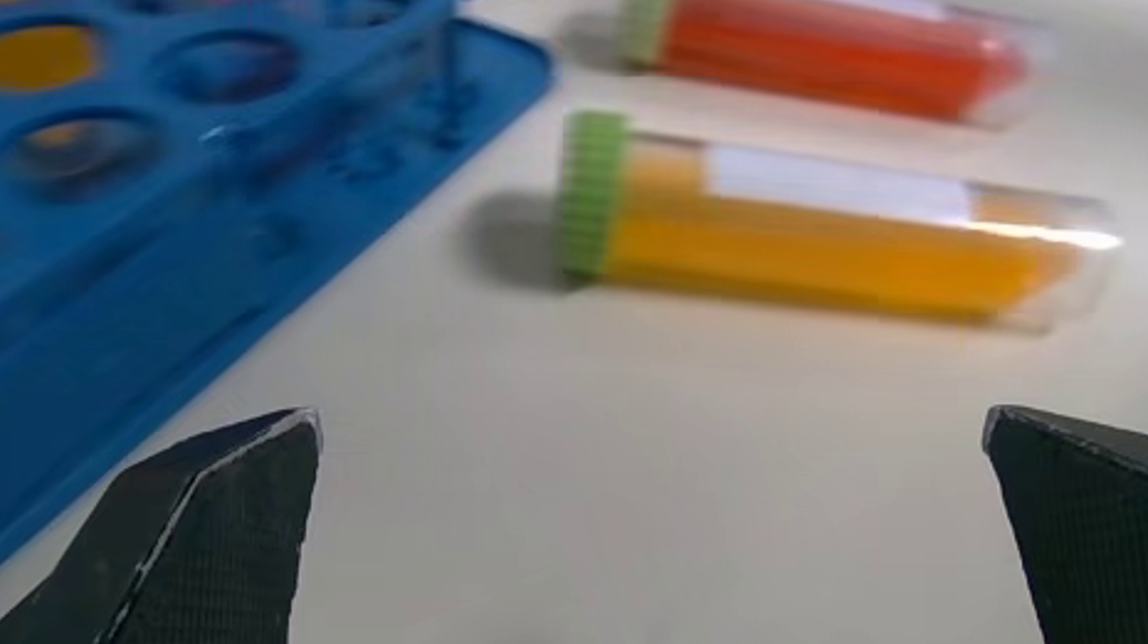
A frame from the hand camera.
Question: distance camera the green cap @ (598, 136)
Report lengths in centimetres. Roughly is fine.
Answer: 20 cm

Question: Longest visible extent of the green cap @ (598, 136)? Report lengths in centimetres. Roughly is fine.
Answer: 3 cm

